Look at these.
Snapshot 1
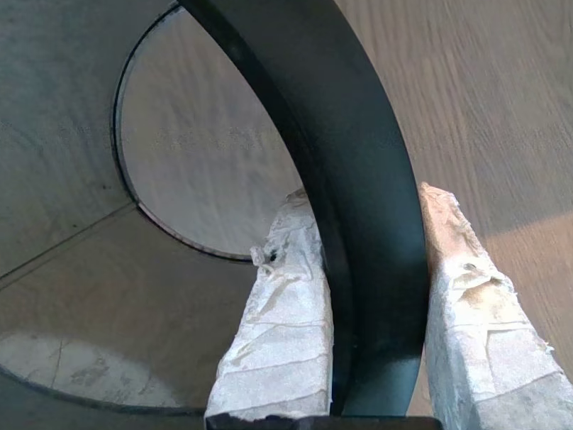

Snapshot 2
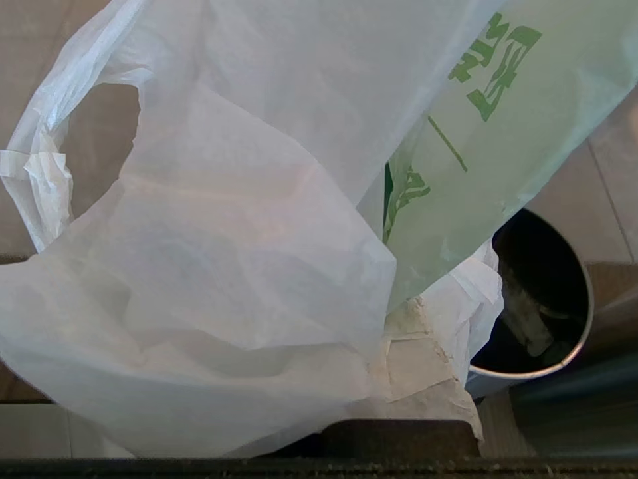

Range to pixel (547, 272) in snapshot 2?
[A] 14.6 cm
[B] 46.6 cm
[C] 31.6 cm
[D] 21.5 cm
[B] 46.6 cm
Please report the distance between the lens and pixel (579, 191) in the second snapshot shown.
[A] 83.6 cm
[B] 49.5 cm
[A] 83.6 cm
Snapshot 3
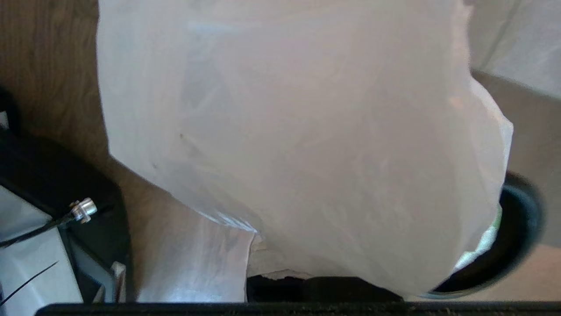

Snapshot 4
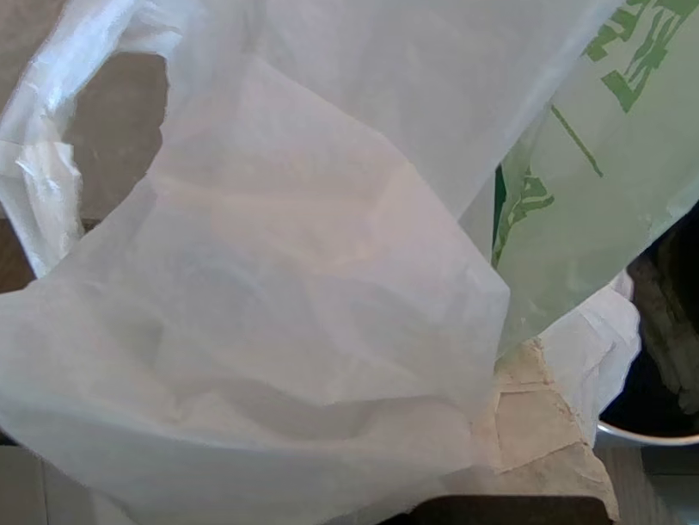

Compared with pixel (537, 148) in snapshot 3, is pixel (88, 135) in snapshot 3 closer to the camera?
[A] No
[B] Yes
[B] Yes
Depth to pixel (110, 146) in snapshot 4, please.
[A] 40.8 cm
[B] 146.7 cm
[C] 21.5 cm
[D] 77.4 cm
[D] 77.4 cm
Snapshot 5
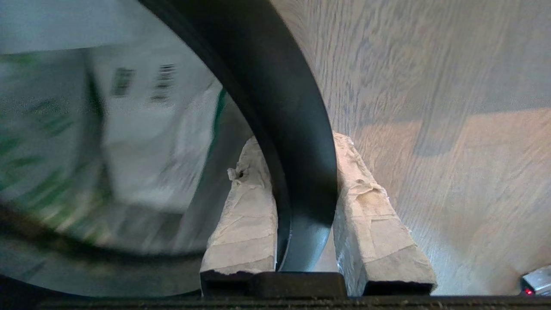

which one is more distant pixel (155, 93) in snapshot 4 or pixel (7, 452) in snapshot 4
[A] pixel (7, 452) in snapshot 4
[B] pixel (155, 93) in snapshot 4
[B] pixel (155, 93) in snapshot 4
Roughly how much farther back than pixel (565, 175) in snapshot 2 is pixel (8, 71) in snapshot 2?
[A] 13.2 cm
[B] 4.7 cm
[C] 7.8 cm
[A] 13.2 cm
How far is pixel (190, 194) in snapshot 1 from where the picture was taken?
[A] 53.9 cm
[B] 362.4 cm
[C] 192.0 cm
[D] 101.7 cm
[A] 53.9 cm
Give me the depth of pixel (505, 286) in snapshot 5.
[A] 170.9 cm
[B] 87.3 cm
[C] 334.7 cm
[B] 87.3 cm
